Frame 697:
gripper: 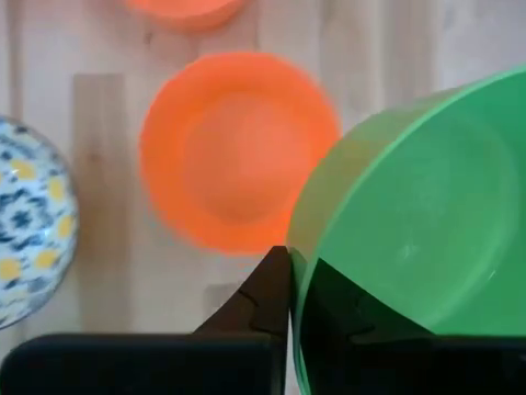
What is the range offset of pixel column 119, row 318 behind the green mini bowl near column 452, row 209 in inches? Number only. 4.3
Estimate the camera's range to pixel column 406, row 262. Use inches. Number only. 5.5
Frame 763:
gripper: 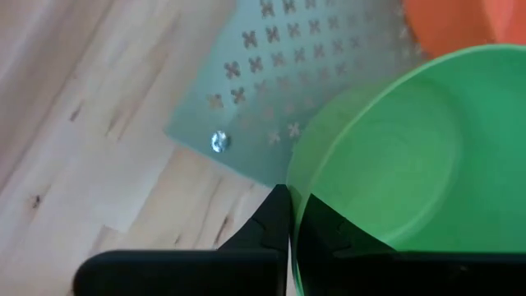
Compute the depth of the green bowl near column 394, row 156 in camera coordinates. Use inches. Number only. 5.3
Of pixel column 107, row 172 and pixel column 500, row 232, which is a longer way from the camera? pixel column 107, row 172
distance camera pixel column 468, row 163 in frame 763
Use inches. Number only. 5.4
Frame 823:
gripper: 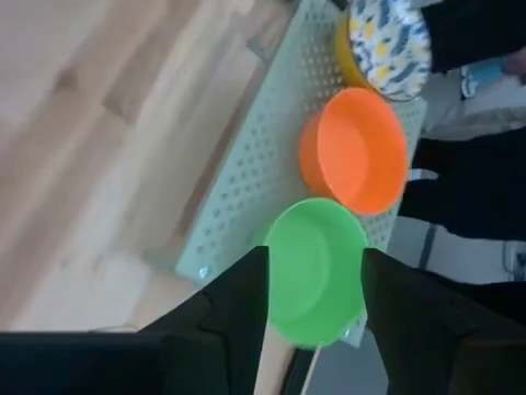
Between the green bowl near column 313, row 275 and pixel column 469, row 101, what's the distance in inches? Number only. 95.8
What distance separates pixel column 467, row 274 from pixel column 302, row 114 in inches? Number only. 76.4
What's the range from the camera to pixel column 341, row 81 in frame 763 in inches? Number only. 5.4
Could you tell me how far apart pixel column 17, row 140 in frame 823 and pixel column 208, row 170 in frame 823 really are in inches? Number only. 7.6
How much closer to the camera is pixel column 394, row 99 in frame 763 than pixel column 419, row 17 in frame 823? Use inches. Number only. 10.0
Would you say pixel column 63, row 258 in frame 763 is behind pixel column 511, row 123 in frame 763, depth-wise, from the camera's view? Yep.
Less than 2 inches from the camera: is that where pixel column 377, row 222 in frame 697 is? Nope.
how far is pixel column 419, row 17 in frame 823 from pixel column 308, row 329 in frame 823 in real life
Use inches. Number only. 13.3
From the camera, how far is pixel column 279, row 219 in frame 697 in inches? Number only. 9.4
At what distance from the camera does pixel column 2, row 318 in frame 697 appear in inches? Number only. 7.5
